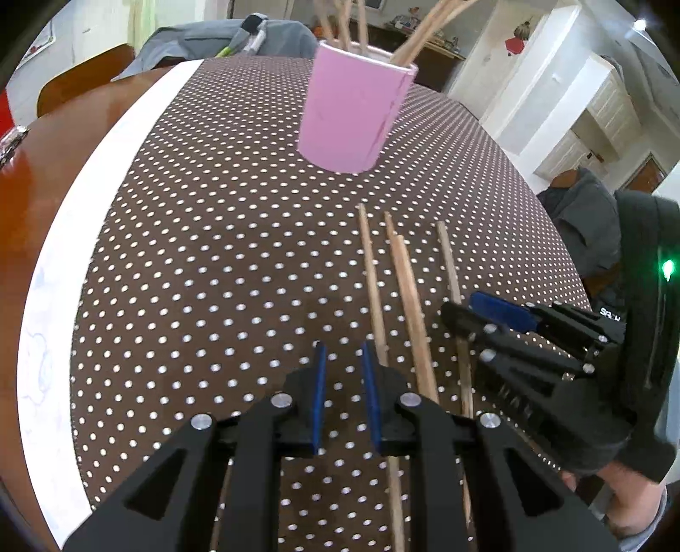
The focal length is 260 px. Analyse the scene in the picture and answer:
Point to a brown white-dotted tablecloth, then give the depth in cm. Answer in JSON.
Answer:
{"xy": [191, 254], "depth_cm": 14.6}

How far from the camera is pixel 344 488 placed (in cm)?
10.7

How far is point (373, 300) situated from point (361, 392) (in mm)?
58

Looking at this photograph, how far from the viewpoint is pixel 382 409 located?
77 millimetres

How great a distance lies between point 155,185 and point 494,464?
0.256 metres

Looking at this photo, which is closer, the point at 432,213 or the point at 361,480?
the point at 361,480

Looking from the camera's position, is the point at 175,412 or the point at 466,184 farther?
the point at 466,184

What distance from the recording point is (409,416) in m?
0.072

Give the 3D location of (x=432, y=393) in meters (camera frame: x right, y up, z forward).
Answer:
(0.054, -0.066, 0.140)

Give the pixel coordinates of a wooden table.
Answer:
(25,191)

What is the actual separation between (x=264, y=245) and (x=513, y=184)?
383mm

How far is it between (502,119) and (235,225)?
3187mm

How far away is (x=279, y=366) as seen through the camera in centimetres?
13.2

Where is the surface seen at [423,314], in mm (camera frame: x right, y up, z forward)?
(55, -21, 170)

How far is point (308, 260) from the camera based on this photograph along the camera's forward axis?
0.167m

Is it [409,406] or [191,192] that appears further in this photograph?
[191,192]

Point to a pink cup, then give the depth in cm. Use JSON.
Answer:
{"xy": [352, 114], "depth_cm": 16.4}

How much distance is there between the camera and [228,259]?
15.2 centimetres

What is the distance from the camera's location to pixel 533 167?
2.255 metres

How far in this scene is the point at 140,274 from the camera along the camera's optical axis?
13.0 centimetres
